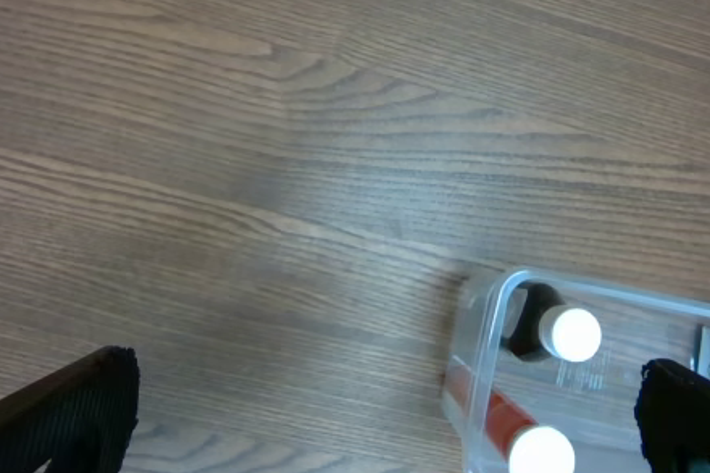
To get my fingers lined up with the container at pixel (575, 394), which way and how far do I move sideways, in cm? right by 14.9
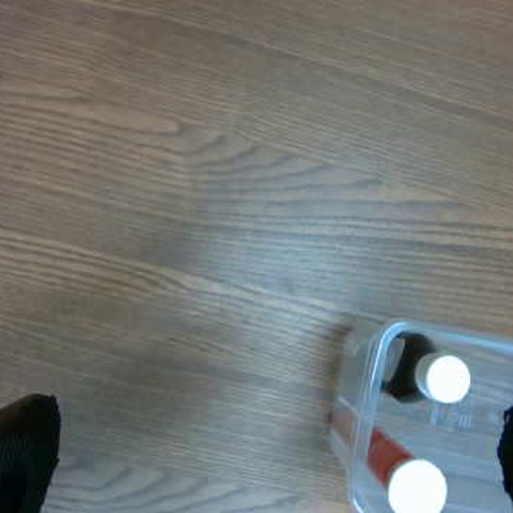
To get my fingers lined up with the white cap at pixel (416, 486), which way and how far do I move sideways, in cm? right by 7.6
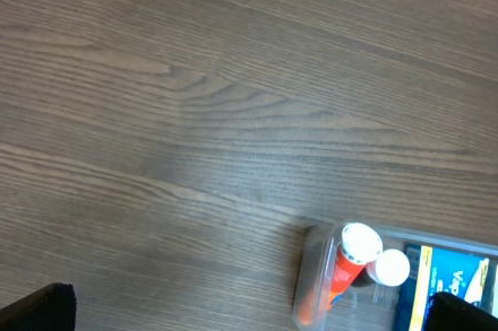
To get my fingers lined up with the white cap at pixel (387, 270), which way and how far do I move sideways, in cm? right by 11.1
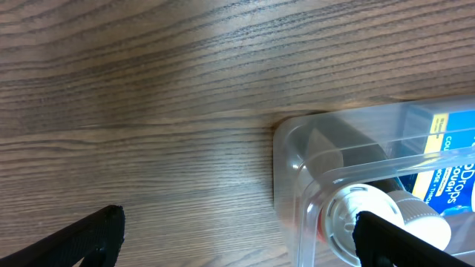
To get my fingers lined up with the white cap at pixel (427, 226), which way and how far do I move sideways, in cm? right by 8.6
